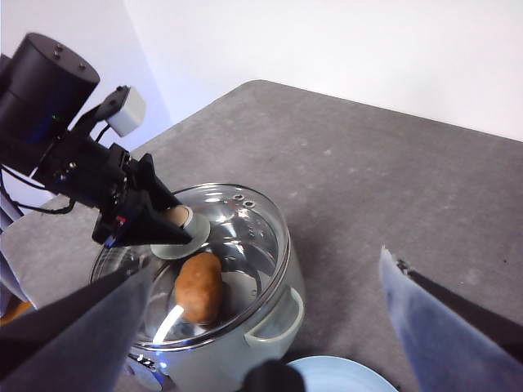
Operator: Compute the distance along the gripper's forward axis from the finger tips to the potato at x=199, y=287. Reply in plain English.
Robot: Counting only the direction the gripper points, the potato at x=199, y=287 is ahead of the jaw tips by 25.9 cm.
Operator: lateral offset of the potato at x=199, y=287 from the gripper fingers? Reply in plain English.
Robot: The arm's lateral step to align the jaws with the potato at x=199, y=287 is 8.2 cm left.
